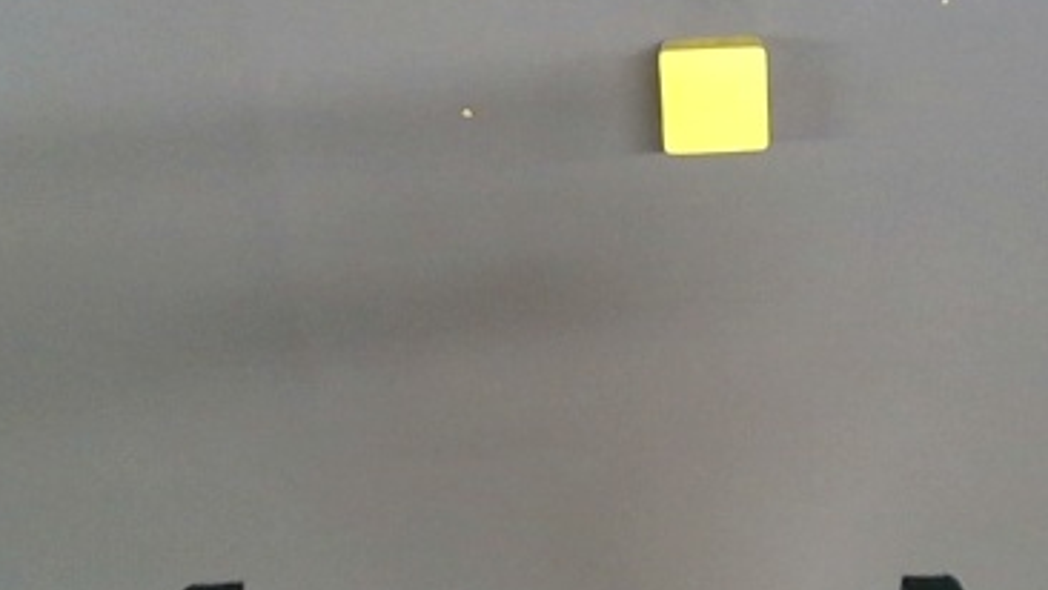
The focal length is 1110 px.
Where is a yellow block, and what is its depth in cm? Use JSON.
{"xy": [714, 98], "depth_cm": 52.0}
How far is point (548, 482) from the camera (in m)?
0.63
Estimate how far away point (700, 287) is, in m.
0.59
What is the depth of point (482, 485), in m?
0.63
